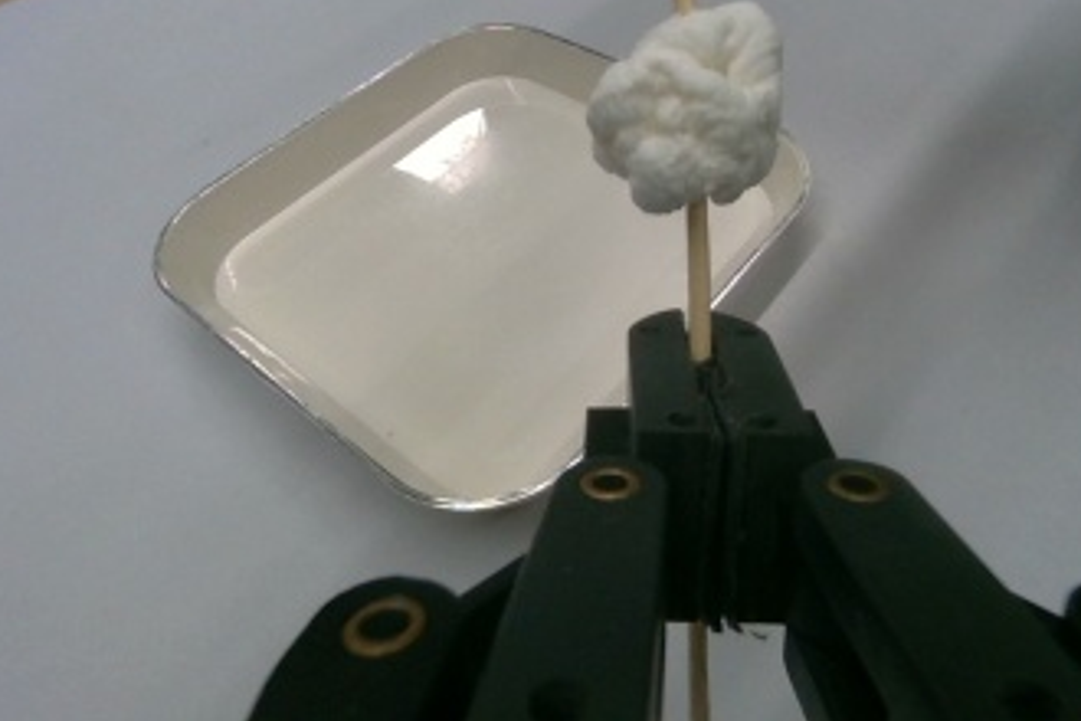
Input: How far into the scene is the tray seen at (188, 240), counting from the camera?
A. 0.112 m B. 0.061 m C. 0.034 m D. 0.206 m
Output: D. 0.206 m
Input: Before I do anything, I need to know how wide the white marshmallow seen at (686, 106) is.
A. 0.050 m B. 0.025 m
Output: B. 0.025 m
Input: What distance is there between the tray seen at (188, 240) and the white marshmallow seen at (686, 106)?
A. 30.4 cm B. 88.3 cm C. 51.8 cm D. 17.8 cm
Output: D. 17.8 cm
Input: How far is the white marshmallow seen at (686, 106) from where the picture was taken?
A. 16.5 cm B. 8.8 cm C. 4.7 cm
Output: B. 8.8 cm
